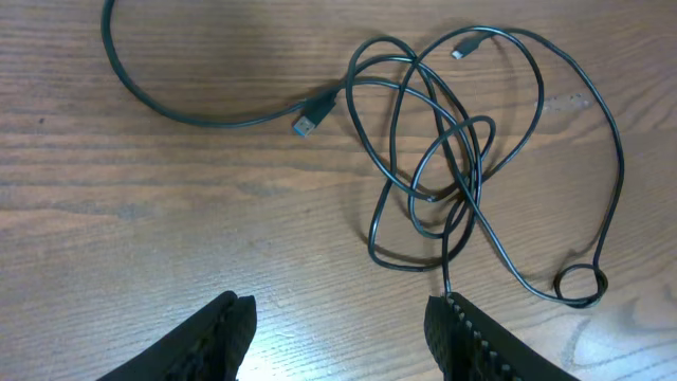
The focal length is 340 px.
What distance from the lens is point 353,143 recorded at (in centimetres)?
28.5

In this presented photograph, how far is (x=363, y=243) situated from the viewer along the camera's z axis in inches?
10.96

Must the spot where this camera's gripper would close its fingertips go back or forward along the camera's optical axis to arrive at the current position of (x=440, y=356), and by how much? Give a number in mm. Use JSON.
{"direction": "back", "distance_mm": 23}

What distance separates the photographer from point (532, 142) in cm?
35.1

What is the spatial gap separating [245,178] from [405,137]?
5.54 inches

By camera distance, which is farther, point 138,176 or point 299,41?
point 299,41

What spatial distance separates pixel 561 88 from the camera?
0.37 m

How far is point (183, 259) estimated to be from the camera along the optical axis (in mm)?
234

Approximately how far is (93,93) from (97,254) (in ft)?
0.35

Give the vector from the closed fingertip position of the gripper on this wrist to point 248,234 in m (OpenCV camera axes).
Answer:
(-0.067, -0.002, 0.155)

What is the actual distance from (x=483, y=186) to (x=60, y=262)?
33.3 centimetres

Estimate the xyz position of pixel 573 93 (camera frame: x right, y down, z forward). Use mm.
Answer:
(259, -108, 379)

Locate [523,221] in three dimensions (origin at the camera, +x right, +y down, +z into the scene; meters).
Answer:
(0.179, 0.030, 0.336)

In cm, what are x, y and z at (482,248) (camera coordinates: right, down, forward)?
(13.1, 5.3, 31.7)

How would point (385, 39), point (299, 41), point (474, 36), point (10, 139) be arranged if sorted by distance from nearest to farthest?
point (10, 139) → point (299, 41) → point (385, 39) → point (474, 36)

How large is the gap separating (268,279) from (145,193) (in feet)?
0.34

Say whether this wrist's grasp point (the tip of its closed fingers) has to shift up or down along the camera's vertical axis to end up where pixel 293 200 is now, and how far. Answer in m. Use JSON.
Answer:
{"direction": "up", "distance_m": 0.026}

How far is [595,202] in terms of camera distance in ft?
1.22

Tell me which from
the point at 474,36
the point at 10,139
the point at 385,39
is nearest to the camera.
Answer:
the point at 10,139

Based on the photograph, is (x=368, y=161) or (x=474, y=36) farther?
(x=474, y=36)

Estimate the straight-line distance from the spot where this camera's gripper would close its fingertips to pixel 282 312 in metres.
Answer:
0.17

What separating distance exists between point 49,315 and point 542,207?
41.0cm

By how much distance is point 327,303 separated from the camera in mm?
264

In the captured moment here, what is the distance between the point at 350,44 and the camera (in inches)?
11.54

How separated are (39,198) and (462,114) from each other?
32.6cm

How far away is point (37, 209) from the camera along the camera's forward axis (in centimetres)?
21.0

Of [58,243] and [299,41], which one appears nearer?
[58,243]
